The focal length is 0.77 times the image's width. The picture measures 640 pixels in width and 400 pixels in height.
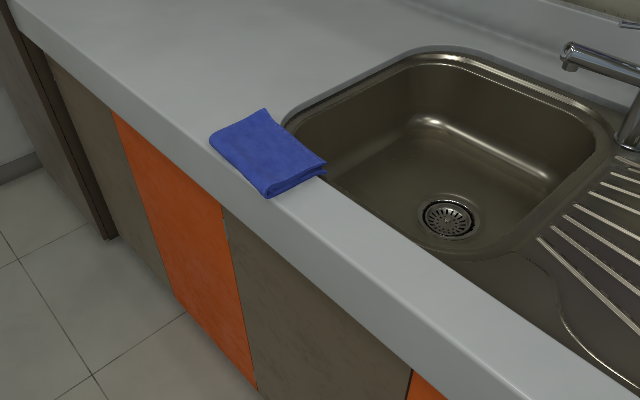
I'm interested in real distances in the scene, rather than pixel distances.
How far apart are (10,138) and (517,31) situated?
191.9cm

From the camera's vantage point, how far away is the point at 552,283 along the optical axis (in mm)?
560

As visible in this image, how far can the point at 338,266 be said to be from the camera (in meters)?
0.594

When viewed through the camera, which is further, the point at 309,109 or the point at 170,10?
the point at 170,10

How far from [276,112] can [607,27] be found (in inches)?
22.59

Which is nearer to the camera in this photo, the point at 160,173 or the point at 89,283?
the point at 160,173

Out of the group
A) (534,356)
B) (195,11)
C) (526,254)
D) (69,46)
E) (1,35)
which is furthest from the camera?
(1,35)

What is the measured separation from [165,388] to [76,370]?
277 mm

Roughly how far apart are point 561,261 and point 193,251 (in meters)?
0.831

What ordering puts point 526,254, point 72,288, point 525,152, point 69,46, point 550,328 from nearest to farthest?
point 550,328 < point 526,254 < point 525,152 < point 69,46 < point 72,288

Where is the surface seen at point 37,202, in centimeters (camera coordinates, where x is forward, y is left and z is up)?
(197.0, 111.7, -1.0)

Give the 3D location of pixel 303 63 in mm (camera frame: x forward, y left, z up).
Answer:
(913, 30, 250)

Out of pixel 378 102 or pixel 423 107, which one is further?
pixel 423 107

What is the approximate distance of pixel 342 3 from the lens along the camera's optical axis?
1116mm

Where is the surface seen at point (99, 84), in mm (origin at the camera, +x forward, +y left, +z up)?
(970, 429, 225)

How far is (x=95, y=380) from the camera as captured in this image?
1.421m

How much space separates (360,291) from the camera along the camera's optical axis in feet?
1.913

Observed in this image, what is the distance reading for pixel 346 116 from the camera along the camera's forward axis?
888 mm

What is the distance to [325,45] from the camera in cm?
96.5

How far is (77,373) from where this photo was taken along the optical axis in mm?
1437

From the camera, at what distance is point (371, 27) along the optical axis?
1023 millimetres

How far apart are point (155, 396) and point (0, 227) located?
992mm

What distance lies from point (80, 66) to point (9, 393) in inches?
38.48
